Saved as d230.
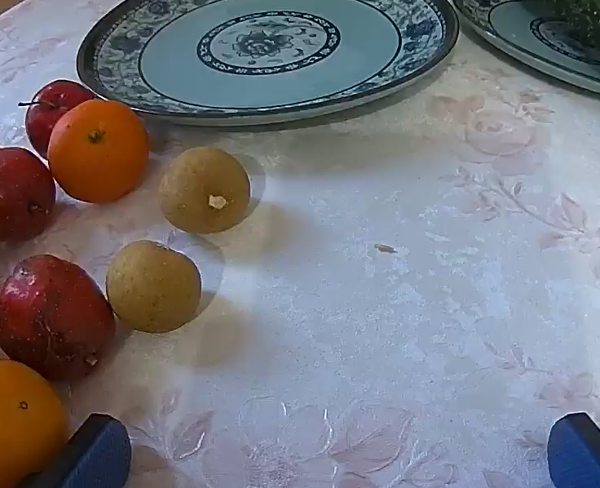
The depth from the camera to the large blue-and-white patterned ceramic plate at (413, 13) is 9.0 inches.
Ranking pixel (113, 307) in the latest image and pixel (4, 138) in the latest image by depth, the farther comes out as pixel (4, 138) in the latest image.
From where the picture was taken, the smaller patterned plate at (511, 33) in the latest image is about 9.0 inches away.
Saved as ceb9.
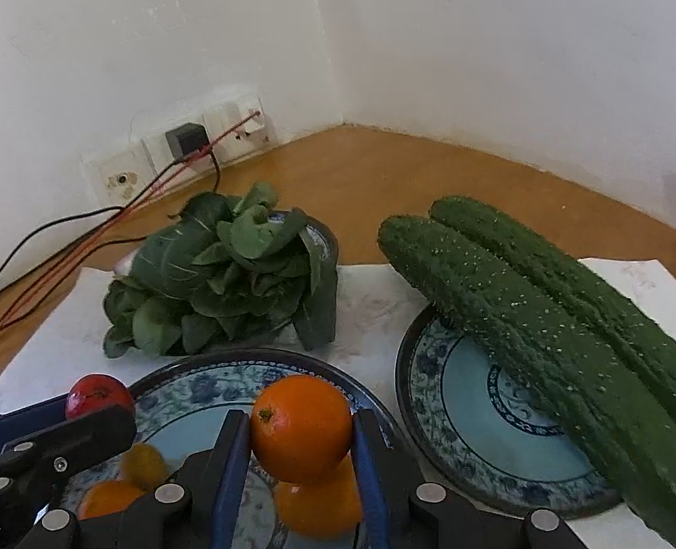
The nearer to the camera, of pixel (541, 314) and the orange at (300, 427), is the orange at (300, 427).
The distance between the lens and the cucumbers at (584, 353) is 4.7 inches.
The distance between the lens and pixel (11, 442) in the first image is 3.3 inches.
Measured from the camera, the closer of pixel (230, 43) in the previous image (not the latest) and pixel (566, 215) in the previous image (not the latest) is pixel (566, 215) in the previous image (not the latest).
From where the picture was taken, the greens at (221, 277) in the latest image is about 8.0 inches away.
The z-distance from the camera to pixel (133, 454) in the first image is 4.3 inches.
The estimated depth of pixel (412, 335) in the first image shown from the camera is 5.0 inches.
